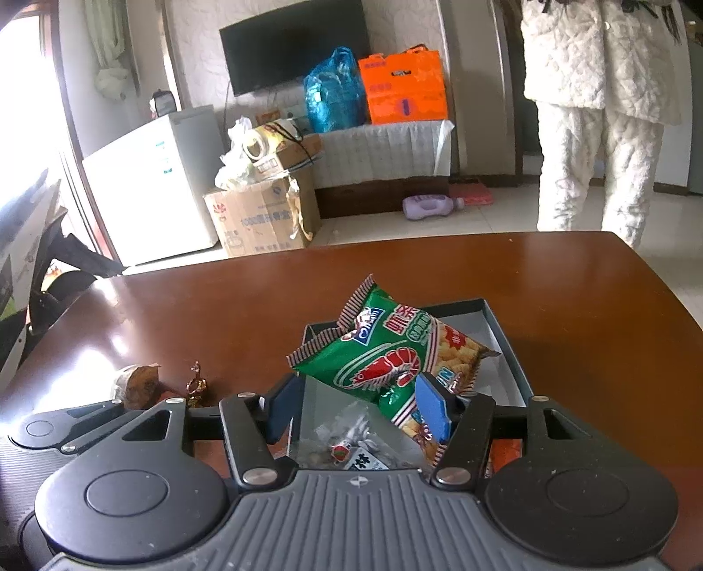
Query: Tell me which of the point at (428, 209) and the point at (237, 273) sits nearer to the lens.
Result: The point at (237, 273)
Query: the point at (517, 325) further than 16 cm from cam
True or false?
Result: True
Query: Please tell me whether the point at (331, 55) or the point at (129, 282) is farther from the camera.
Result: The point at (331, 55)
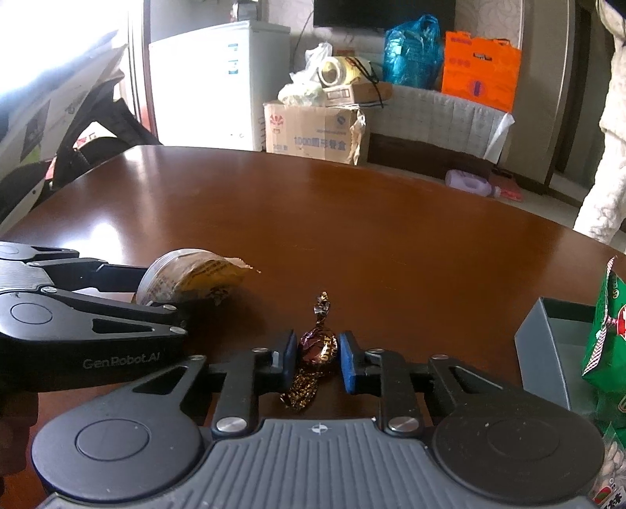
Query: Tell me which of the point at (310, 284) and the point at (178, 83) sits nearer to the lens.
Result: The point at (310, 284)
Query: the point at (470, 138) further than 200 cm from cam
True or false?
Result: False
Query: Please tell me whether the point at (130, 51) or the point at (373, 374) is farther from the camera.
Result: The point at (130, 51)
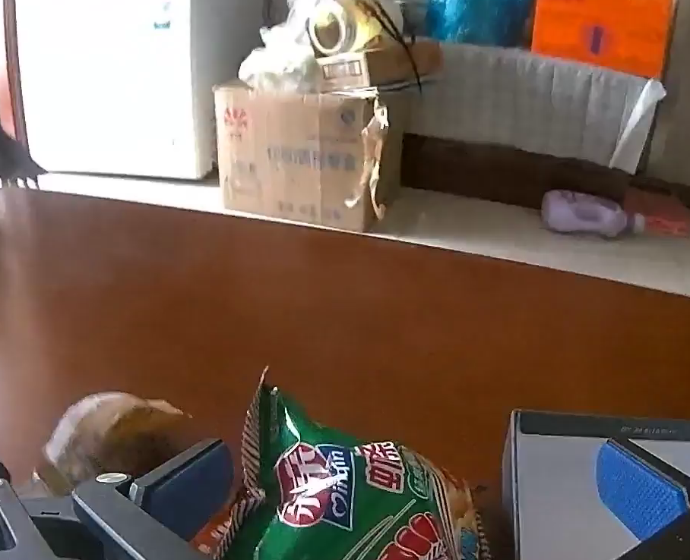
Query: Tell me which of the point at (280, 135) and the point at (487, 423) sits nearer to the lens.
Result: The point at (487, 423)
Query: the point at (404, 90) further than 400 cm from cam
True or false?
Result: False
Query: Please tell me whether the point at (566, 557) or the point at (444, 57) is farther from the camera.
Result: The point at (444, 57)
